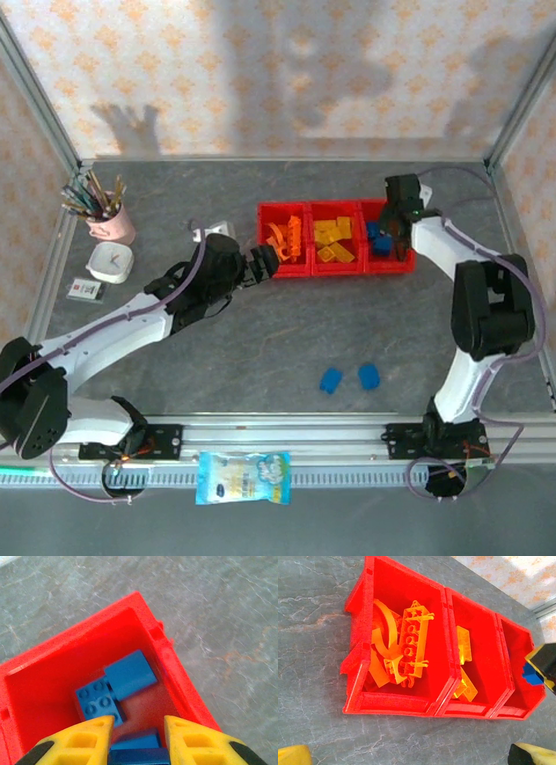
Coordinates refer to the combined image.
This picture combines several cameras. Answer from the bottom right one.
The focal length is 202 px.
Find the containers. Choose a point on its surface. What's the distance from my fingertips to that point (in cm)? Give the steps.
Where the fingertips would meet: at (408, 754), depth ≈ 9.4 cm
Containers: at (397, 704), depth ≈ 23.9 cm
Ahead = object depth − fingertip depth = 23.9 − 9.4 = 14.5 cm
Right of the fingertips ≈ -1.1 cm
Down from the fingertips ≈ -0.5 cm
Distance = √(ahead² + right² + down²) = √(14.5² + (-1.1)² + (-0.5)²) = 14.6 cm
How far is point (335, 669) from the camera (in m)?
0.249
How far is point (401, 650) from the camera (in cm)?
27.2
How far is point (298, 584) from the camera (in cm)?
25.1
